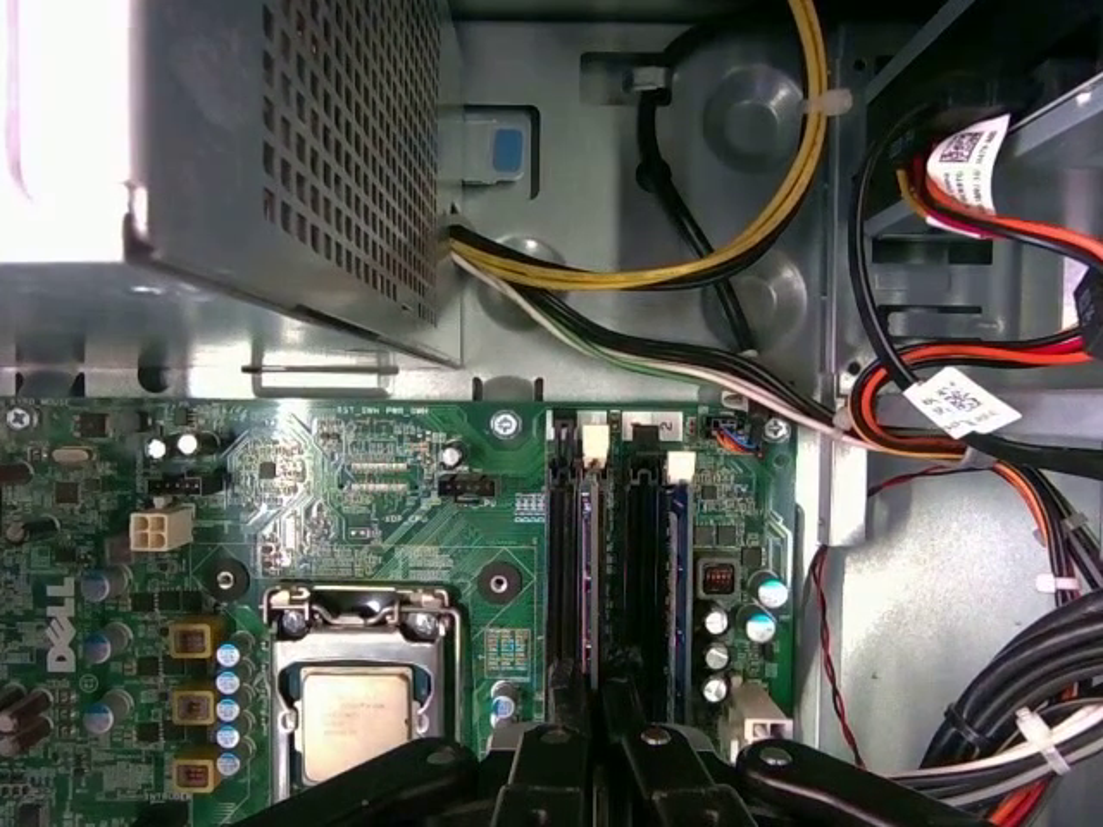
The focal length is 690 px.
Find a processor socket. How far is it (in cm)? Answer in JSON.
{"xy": [357, 710], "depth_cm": 18.1}
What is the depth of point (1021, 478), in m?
0.154
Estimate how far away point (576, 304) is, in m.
0.187
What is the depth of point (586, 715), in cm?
11.2
